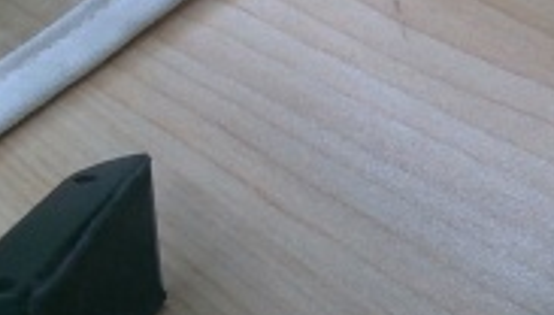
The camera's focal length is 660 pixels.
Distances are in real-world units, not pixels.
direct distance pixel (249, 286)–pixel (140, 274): 3.4cm
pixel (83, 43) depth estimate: 14.0cm
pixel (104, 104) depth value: 13.9cm
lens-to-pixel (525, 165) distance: 12.4cm
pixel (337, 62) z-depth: 13.8cm
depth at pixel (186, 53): 14.3cm
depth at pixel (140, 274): 8.9cm
